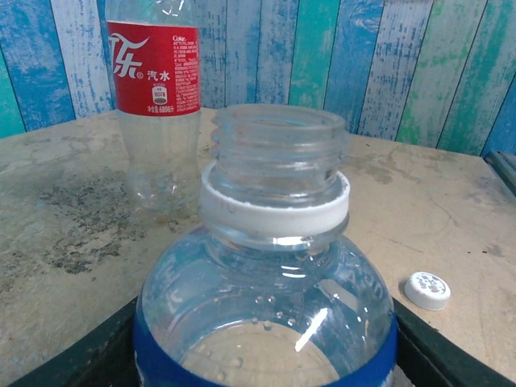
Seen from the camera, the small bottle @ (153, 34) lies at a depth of 22 centimeters.
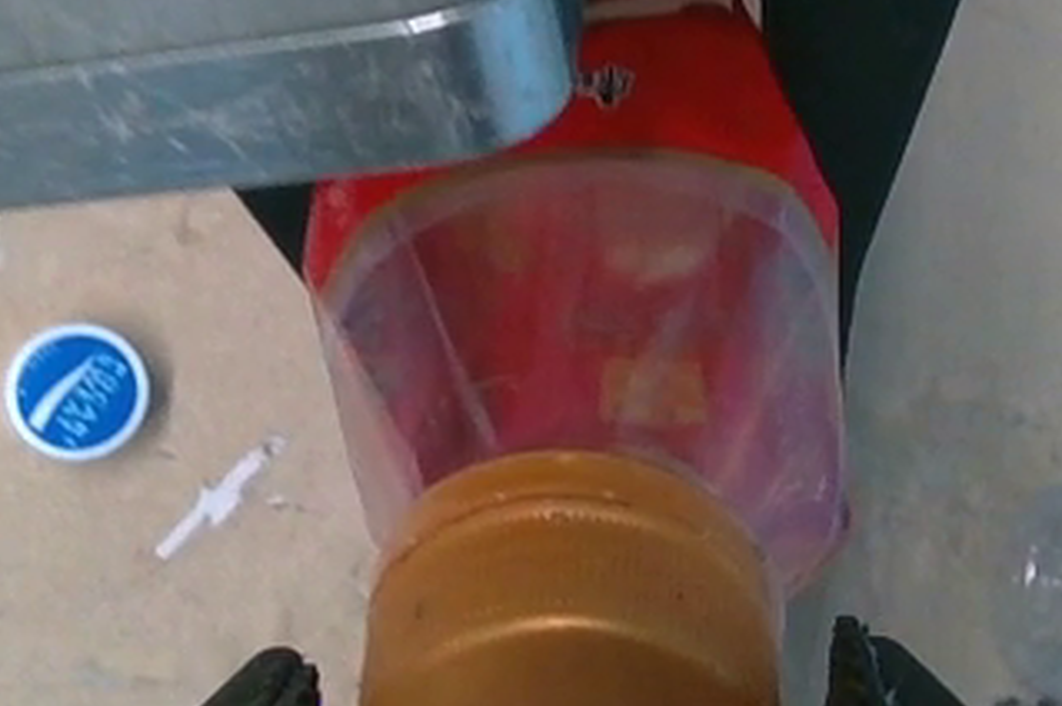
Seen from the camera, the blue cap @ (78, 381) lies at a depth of 28 centimeters.
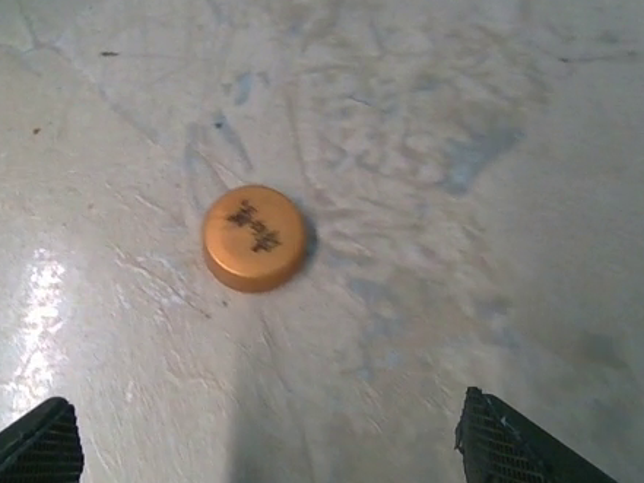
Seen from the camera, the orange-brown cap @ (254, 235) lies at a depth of 16 centimeters.
